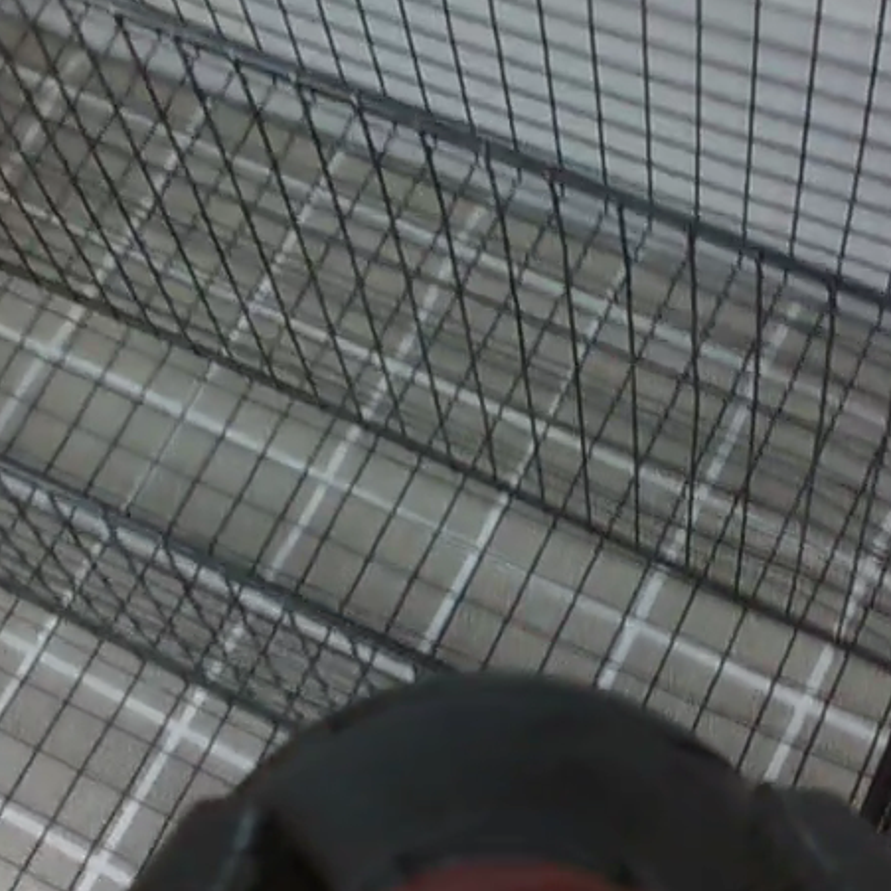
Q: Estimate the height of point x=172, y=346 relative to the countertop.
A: 0 mm.
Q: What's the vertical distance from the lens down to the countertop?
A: 459 mm.
